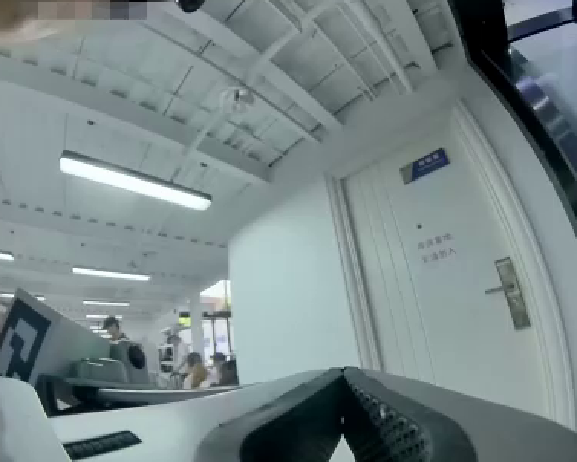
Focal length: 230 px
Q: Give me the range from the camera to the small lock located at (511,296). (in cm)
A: 67.7 centimeters
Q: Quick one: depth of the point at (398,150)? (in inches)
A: 51.7 inches
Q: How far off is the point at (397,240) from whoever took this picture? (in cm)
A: 117.4 centimeters
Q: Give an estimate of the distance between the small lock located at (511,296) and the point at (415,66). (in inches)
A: 64.4 inches
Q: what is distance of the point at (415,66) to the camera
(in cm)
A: 134.6 centimeters
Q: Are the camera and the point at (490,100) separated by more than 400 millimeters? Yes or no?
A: Yes
